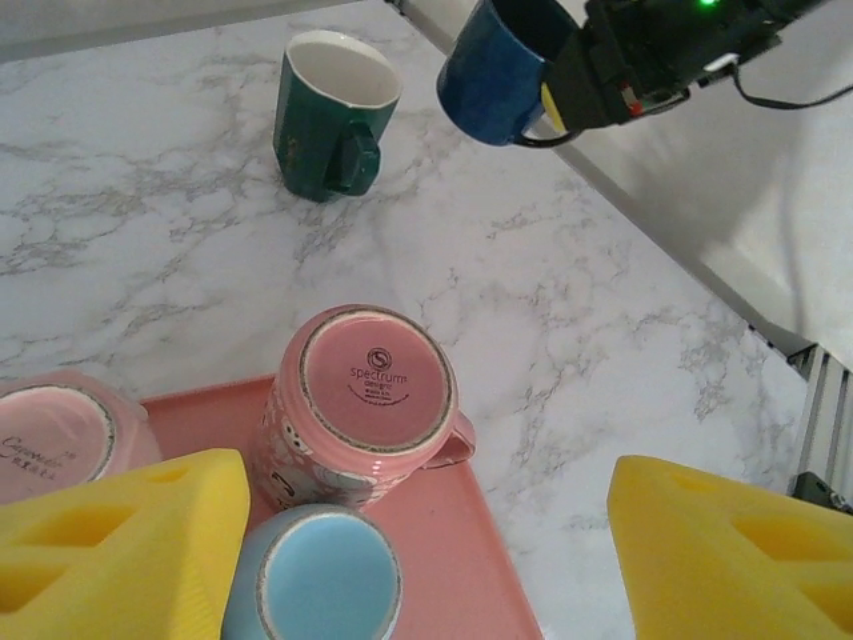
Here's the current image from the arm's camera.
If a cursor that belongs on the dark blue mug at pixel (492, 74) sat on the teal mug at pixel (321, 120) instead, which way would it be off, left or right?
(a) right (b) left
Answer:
(b)
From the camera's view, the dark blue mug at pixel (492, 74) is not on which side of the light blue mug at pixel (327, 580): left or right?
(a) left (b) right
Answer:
(a)
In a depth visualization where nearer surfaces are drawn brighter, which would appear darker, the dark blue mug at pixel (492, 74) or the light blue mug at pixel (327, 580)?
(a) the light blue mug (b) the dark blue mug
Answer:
(b)
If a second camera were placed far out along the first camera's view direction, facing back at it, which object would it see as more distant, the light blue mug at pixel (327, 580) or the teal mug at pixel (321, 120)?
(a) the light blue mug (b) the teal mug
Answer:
(a)
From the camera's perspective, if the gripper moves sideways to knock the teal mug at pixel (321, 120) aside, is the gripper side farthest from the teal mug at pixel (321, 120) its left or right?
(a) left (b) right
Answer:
(b)
